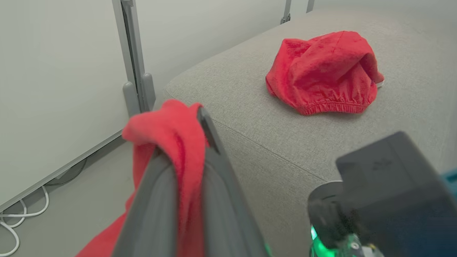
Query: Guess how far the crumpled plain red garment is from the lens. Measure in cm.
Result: 40.6
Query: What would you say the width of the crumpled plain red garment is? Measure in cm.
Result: 12.9
